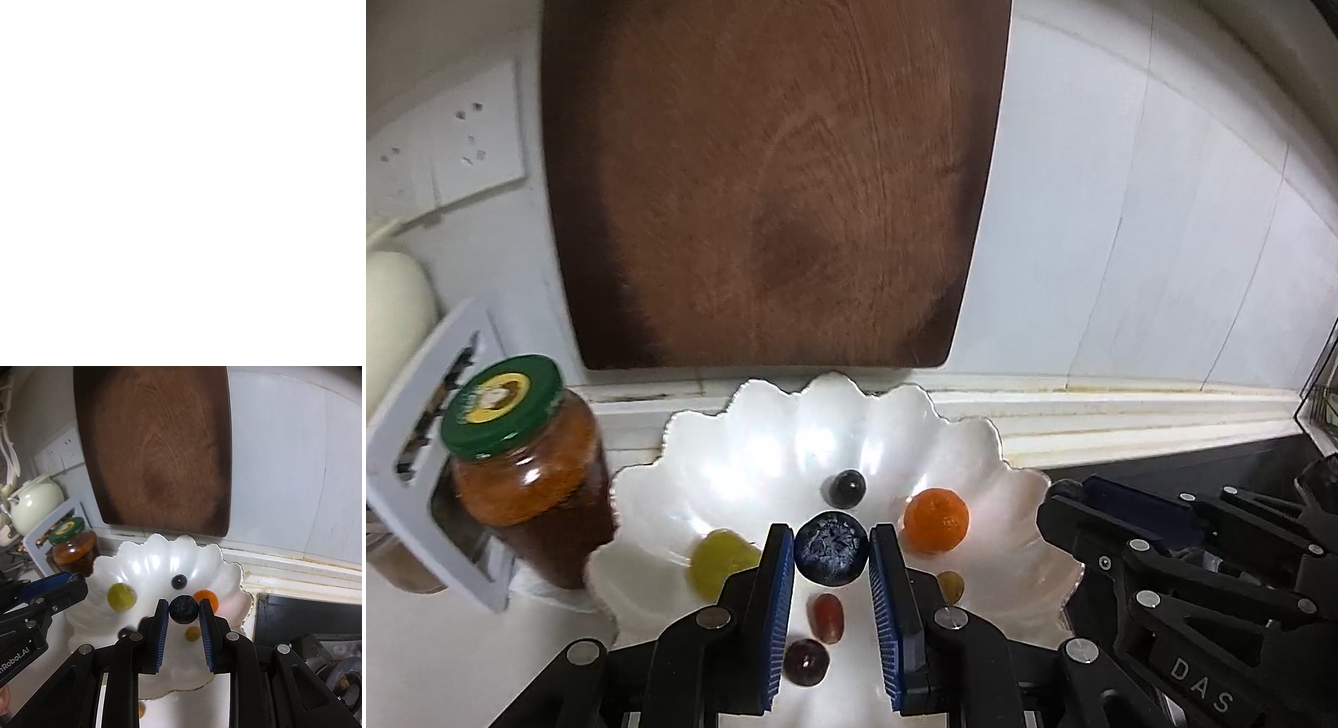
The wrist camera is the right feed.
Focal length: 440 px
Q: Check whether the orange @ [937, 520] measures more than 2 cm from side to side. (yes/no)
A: Yes.
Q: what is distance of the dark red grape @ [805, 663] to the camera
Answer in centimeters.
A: 21.2 cm.
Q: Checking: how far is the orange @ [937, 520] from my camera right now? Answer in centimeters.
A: 27.7 cm.
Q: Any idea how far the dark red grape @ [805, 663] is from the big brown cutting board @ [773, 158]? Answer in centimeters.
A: 27.7 cm.
